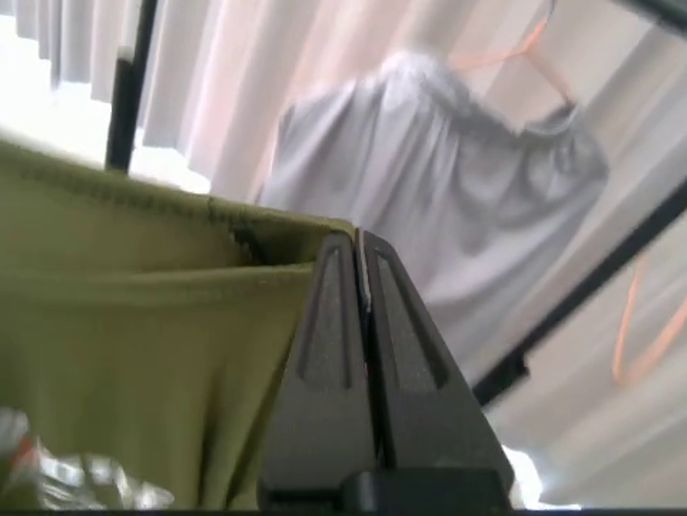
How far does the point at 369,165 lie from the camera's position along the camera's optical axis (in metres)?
0.467

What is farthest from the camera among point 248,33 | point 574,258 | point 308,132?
point 248,33

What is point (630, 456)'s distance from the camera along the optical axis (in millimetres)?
1231

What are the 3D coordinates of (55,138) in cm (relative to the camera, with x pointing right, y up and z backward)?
(-101.5, 42.2, -155.8)

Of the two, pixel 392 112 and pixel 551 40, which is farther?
pixel 551 40

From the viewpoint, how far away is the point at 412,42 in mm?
1117

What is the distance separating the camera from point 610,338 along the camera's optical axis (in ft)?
3.780

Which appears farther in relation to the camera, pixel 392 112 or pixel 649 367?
pixel 649 367

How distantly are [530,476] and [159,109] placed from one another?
173.5 centimetres

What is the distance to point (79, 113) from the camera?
1718mm

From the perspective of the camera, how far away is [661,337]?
105.5cm

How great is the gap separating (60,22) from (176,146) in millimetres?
633

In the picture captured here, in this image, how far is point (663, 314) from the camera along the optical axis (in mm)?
1068

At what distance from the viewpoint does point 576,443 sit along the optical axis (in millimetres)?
1304

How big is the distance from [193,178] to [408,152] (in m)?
1.339

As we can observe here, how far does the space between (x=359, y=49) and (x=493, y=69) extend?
0.352 m

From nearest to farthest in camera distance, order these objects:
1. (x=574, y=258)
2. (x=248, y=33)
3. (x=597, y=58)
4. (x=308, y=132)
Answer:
(x=308, y=132) → (x=597, y=58) → (x=574, y=258) → (x=248, y=33)

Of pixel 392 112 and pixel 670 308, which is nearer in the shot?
pixel 392 112

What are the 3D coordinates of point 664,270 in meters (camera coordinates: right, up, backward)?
(0.691, -0.026, -1.031)

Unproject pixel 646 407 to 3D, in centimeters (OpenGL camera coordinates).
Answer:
(73.5, -36.4, -116.1)

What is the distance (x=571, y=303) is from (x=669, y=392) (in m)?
0.754

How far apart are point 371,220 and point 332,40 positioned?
0.907 metres

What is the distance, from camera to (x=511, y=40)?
100.8 cm
